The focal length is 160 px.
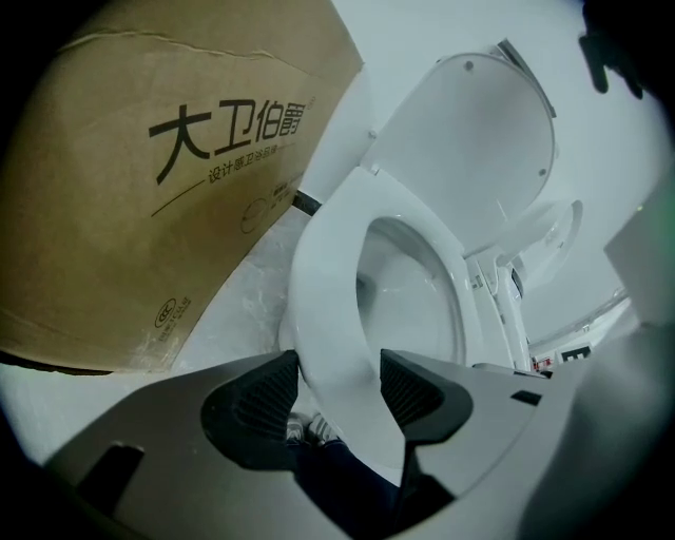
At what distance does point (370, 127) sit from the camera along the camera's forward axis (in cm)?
44.4

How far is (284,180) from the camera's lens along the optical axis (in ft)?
1.510

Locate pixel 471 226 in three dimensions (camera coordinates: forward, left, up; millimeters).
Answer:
(311, -319, 107)

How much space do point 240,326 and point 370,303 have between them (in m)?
0.376

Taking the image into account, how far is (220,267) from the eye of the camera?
0.360 m

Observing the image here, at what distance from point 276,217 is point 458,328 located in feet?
2.287

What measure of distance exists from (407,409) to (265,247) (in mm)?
609

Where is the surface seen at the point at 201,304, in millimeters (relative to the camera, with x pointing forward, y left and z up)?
(334, 356, -87)

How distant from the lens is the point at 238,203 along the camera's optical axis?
0.288 metres

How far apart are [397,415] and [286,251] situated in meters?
0.607

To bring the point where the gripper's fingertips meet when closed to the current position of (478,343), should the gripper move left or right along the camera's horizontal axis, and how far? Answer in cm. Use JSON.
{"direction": "right", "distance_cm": 24.6}

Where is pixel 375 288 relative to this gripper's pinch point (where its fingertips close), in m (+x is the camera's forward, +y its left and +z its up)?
(0.316, -0.092, 0.005)

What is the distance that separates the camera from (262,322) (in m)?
0.441

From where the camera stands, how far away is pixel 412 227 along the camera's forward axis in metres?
0.285

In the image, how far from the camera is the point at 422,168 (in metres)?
0.265

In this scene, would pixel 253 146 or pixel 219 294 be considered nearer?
pixel 253 146

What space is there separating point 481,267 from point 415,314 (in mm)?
496

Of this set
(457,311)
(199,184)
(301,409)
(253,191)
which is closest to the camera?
(199,184)

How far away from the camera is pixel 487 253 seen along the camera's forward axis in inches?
22.24

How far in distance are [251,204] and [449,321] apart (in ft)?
1.707

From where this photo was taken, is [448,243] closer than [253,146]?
No

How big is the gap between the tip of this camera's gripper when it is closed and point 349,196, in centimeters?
18.4

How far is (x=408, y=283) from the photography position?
386 mm

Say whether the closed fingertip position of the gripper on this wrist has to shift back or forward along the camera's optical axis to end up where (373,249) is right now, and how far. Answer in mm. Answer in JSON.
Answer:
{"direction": "forward", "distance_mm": 275}

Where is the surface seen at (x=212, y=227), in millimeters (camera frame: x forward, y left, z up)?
(244, 235, 81)

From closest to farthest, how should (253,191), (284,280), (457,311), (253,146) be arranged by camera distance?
1. (253,146)
2. (457,311)
3. (253,191)
4. (284,280)

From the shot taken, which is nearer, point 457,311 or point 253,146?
point 253,146
